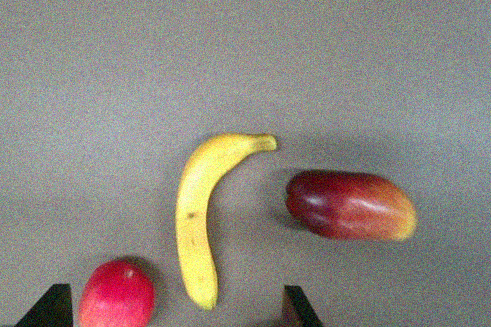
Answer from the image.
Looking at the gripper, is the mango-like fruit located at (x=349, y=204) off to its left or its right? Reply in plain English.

For the mango-like fruit located at (x=349, y=204), it's right.

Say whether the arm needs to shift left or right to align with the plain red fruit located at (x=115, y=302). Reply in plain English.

Left, I think.

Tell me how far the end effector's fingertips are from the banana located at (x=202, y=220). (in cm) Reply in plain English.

Distance is 18.9 cm.

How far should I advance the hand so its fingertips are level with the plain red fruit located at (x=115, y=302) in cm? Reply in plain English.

Roughly 16.8 cm ahead of the tips.

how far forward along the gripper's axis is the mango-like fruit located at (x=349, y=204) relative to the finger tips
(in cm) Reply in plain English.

15.4 cm ahead.

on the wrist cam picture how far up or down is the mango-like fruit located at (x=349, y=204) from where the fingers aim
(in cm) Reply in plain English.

1.7 cm up in the wrist view.

